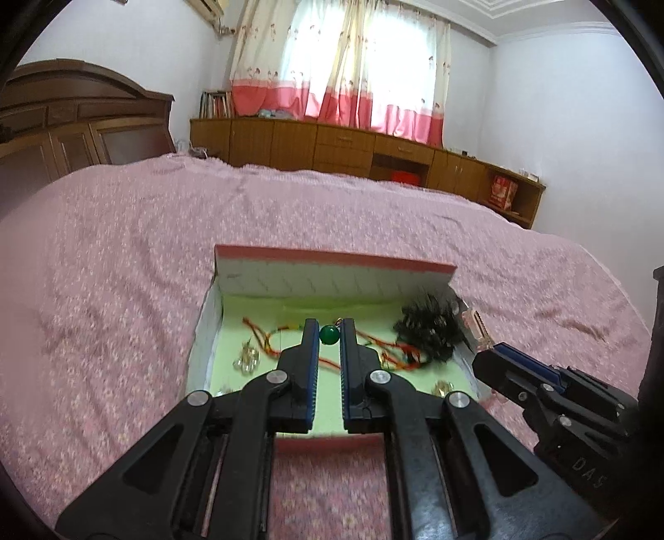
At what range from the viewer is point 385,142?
80.40 inches

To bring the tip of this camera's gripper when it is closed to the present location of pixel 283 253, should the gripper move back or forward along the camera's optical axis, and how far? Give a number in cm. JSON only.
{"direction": "forward", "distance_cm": 11.3}

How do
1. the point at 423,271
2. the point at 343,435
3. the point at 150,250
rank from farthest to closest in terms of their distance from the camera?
the point at 150,250, the point at 423,271, the point at 343,435

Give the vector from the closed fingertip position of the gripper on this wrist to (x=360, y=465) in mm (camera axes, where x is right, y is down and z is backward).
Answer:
(25, 117, -18)

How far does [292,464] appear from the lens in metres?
0.14

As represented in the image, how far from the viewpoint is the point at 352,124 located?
7.098 ft

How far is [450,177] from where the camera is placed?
2.15 m

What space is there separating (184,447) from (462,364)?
28.7 centimetres

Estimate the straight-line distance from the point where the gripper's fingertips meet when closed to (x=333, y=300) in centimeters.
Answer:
15.1

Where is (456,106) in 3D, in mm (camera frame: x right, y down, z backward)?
(1417, -1743, -2158)

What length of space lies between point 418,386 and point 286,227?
1.147 feet

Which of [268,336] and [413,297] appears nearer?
[268,336]

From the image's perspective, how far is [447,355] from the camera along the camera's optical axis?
0.806ft

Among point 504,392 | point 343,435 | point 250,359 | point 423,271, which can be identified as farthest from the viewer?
point 423,271

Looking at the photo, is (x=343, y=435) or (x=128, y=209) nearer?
(x=343, y=435)

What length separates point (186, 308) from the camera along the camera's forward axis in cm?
25.5

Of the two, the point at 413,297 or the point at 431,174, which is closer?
the point at 413,297

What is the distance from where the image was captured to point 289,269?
25.4cm

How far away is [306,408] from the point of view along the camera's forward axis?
0.228 feet

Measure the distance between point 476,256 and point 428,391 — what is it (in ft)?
1.19

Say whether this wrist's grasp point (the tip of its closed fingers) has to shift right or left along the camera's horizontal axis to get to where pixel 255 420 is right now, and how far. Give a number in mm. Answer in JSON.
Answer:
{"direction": "left", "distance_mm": 20}

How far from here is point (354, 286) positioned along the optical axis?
0.912 feet

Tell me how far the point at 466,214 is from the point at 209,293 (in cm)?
85.0

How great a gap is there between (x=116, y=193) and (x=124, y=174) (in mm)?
162

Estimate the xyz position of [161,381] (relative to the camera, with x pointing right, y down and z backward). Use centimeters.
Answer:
(-14.7, 10.2, -17.2)

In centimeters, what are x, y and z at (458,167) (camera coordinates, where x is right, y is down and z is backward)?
(123.8, -92.2, -206.4)

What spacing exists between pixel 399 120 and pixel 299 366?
266.9 cm
